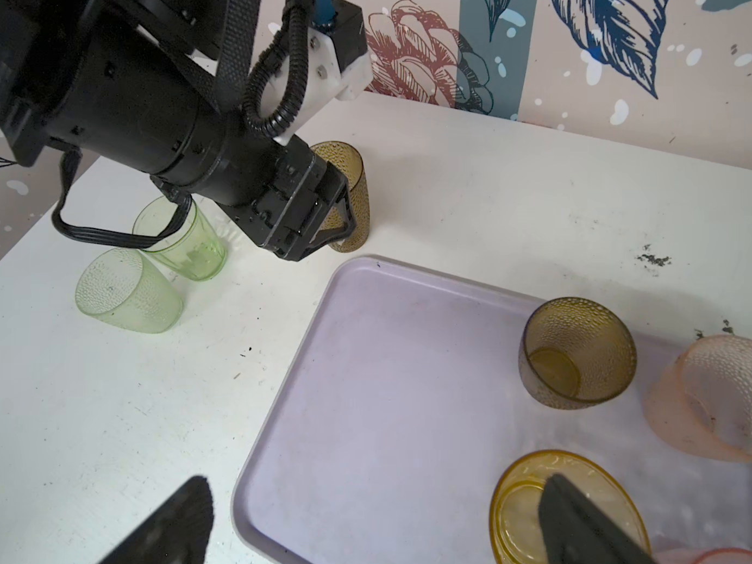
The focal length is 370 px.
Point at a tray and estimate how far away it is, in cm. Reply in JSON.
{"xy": [402, 419], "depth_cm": 33.3}
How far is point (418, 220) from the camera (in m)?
0.43
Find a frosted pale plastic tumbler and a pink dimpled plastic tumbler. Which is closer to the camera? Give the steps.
Frosted pale plastic tumbler: pixel (116, 279), depth ≈ 40.0 cm
Pink dimpled plastic tumbler: pixel (732, 403), depth ≈ 27.5 cm
Depths: 27.5 < 40.0
Closer to the camera: pink dimpled plastic tumbler
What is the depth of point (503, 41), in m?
0.43
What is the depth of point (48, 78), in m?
0.14
